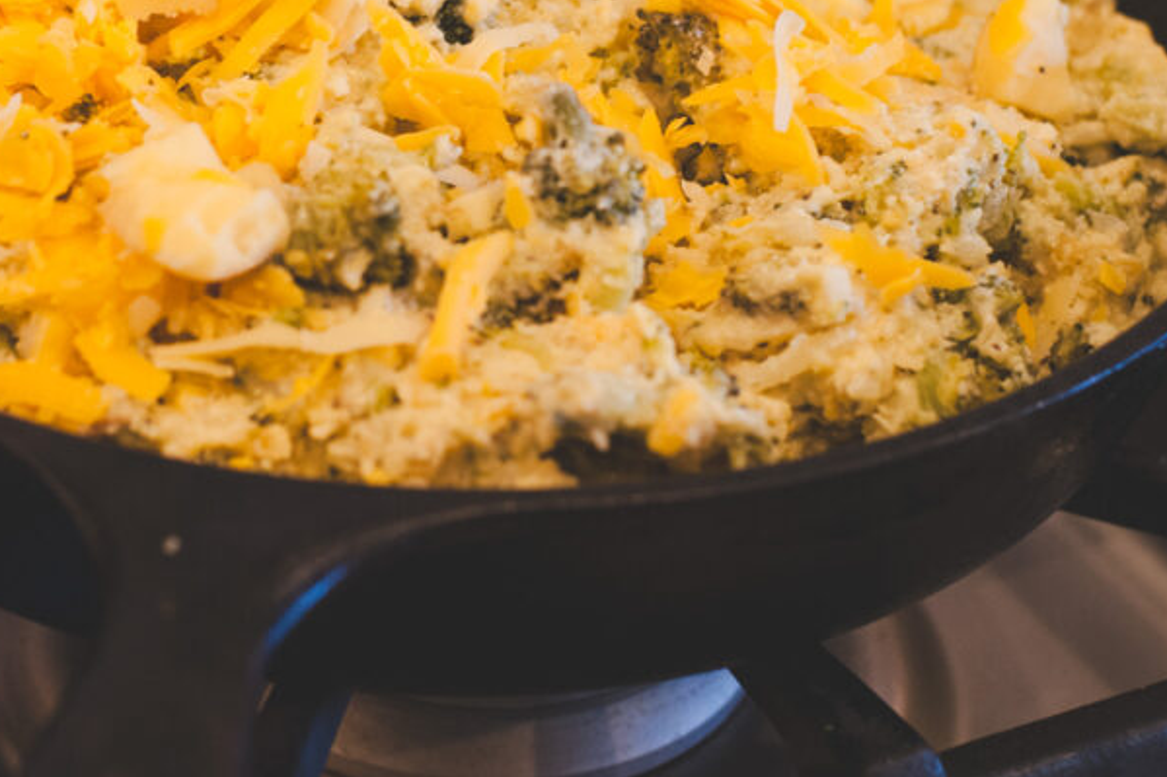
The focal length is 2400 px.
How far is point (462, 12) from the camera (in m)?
0.38
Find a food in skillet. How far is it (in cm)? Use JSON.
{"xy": [406, 94], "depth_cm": 35.2}
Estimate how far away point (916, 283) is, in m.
0.34
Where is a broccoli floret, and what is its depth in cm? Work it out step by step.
Pixel: (347, 232)
Edge pixels: (301, 195), (408, 281)
Size in pixels = sqrt((408 - 301)^2 + (281 - 195)^2) = 137 px
Real size ≈ 1.9 cm
Depth = focal length * real size / size in pixels = 2400 * 1.9 / 137 = 33.3 cm
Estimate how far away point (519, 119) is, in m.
0.35
